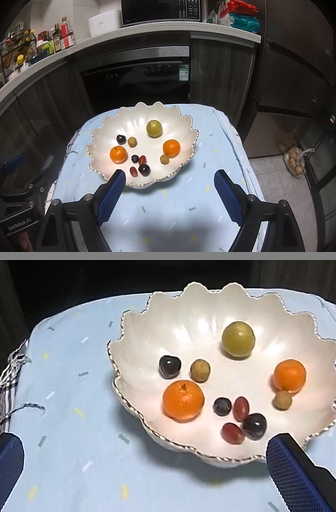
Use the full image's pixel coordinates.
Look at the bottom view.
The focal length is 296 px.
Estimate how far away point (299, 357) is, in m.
0.36
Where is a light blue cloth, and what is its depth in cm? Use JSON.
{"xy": [128, 505], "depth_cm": 25.9}
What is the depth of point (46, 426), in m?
0.33
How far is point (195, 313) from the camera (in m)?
0.42
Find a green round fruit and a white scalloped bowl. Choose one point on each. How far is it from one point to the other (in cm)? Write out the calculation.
Green round fruit: at (237, 339), depth ≈ 37.3 cm
White scalloped bowl: at (302, 332), depth ≈ 36.6 cm
Difference in the image plane ≈ 9.6 cm
Depth difference = 37.3 - 36.6 = 0.7 cm
Straight-line distance = √(difference in the image plane² + depth difference²) = √(9.6² + 0.7²) = 9.6 cm
